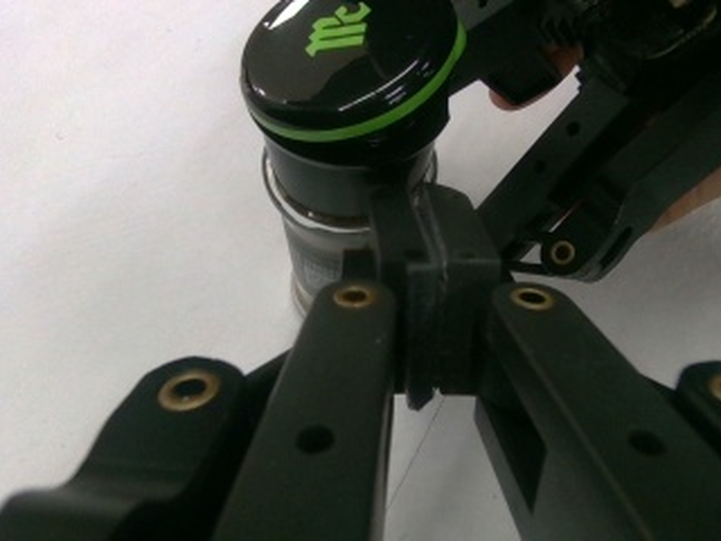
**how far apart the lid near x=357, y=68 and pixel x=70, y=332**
about 15.0 cm

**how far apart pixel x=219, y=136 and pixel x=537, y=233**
about 15.8 cm

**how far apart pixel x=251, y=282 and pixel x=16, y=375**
about 8.4 cm

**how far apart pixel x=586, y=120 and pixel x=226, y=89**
about 17.9 cm

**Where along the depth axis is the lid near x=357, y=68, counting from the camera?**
about 8.5 cm

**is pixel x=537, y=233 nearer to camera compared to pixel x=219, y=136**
yes

